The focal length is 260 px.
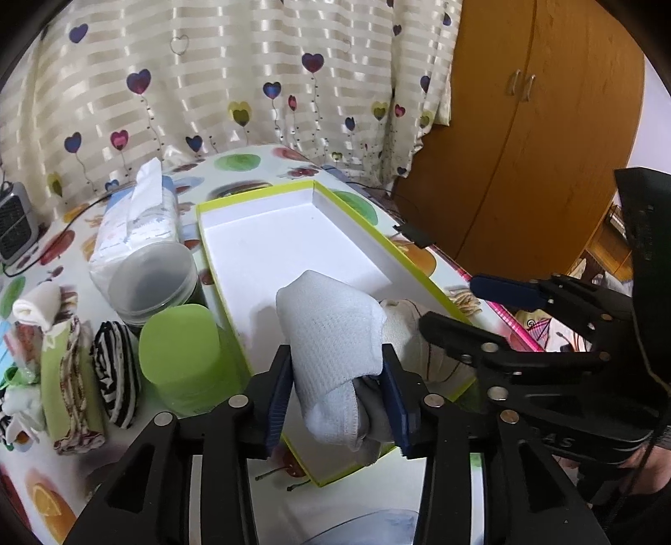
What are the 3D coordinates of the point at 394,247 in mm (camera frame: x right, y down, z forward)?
(53, -33, 226)

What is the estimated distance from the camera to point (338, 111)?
0.653 m

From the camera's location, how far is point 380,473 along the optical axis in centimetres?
12.7

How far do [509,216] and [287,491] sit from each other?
917 mm

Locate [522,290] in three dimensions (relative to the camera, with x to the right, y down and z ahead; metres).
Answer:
(0.120, 0.004, 0.134)

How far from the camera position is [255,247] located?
252mm

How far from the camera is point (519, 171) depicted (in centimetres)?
60.5

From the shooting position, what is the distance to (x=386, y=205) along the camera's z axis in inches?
29.28

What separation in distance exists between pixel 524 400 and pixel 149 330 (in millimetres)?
173

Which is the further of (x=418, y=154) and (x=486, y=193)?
(x=418, y=154)

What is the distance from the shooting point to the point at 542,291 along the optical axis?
126 millimetres

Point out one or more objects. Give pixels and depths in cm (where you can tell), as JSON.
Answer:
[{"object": "lime-green plastic cup", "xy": [180, 348], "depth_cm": 10.9}, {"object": "folded white waffle-knit sock", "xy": [335, 335], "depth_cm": 9.6}, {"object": "fruit-print tablecloth", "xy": [251, 164], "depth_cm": 40.3}, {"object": "translucent round tub", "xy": [151, 285], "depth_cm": 13.4}, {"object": "rolled black-and-white striped sock", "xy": [115, 377]}]

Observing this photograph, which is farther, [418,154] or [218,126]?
[418,154]

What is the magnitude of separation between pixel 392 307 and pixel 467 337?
2.12 inches

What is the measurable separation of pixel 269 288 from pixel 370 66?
0.783m

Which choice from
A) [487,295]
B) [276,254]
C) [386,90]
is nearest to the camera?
[487,295]

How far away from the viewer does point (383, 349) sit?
107mm

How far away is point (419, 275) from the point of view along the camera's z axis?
20.9 cm
